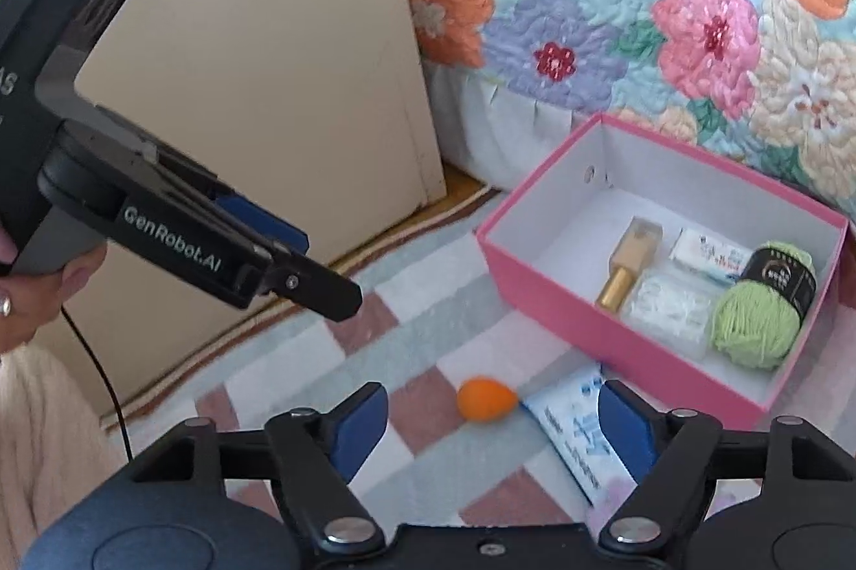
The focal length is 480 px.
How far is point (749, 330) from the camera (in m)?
0.35
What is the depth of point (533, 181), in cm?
44.7
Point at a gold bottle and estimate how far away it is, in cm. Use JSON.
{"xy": [627, 264], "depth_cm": 45.1}
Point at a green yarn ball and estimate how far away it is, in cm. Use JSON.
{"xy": [760, 310], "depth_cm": 35.5}
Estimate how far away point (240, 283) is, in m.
0.14
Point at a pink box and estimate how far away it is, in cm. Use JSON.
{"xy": [550, 300], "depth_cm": 40.1}
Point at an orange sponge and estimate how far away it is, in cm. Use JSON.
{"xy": [486, 398], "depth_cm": 39.3}
